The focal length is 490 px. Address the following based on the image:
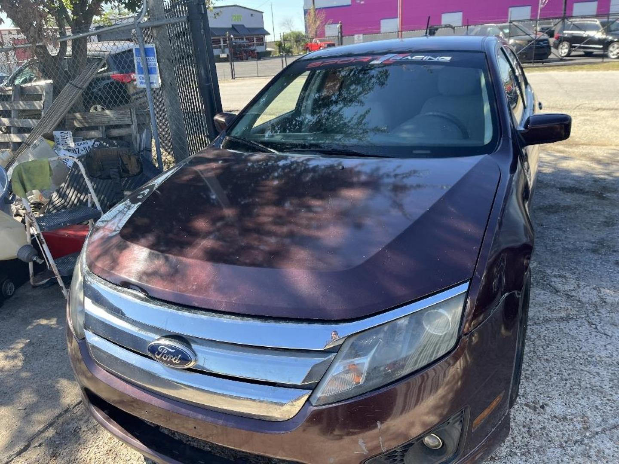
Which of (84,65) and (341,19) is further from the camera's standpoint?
(341,19)

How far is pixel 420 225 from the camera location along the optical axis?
72.6 inches

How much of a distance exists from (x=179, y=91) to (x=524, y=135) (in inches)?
189

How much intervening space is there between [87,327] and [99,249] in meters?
0.35

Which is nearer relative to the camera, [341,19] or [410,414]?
[410,414]

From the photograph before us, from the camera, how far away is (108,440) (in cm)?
239

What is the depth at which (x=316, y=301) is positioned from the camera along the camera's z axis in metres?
1.56

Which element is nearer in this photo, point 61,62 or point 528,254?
point 528,254

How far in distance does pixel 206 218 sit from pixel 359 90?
157 centimetres

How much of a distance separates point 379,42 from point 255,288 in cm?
265

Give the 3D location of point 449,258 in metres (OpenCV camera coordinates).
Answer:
(0.48, 0.09, 1.68)

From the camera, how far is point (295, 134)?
3.10 m

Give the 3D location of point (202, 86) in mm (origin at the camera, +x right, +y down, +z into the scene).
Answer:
(-1166, -1587, 5375)

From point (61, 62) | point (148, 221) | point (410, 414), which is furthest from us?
point (61, 62)

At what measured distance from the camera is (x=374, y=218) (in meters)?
1.91

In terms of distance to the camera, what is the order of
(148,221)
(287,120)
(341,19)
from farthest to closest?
(341,19)
(287,120)
(148,221)

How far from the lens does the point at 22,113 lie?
24.5ft

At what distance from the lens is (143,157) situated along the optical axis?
205 inches

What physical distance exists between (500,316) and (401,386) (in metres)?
0.47

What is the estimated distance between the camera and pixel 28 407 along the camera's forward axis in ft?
8.77

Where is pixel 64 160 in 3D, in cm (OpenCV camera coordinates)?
(-263, -77, 531)

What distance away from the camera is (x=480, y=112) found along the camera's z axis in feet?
9.09

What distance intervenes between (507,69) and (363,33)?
155 ft
